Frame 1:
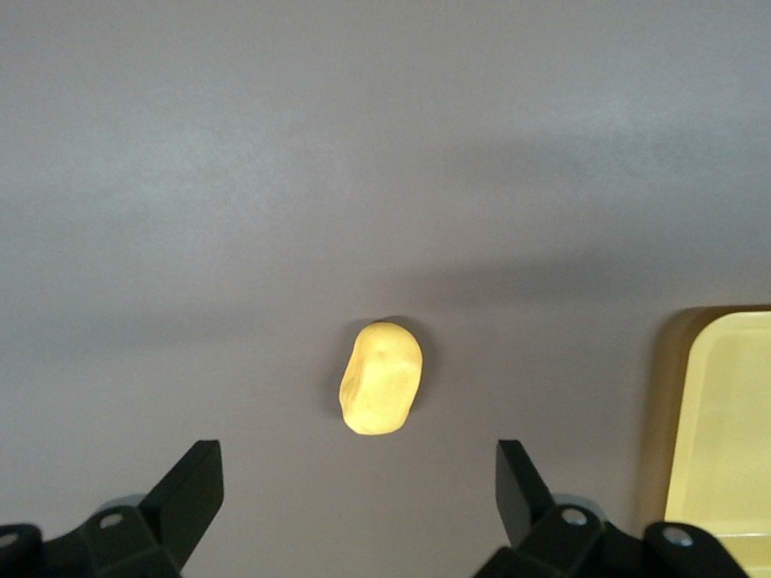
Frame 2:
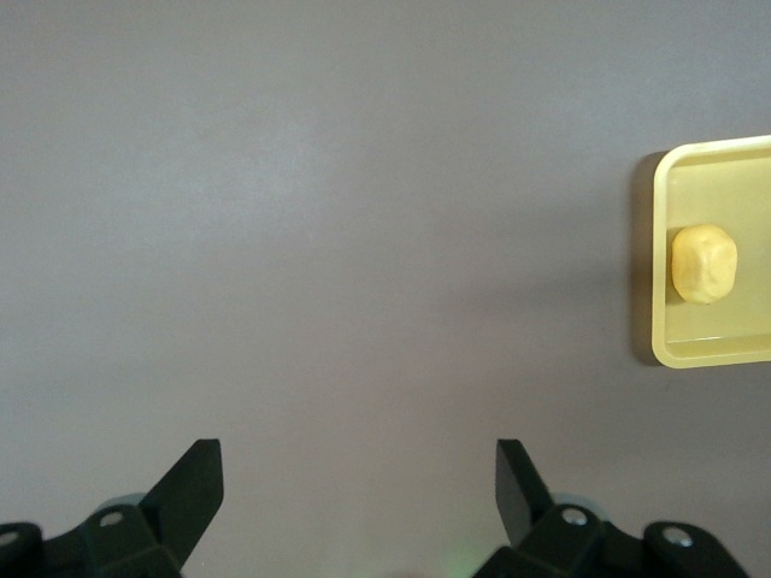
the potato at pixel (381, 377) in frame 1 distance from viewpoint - 0.352 metres.
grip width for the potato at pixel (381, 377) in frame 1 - 0.058 metres.
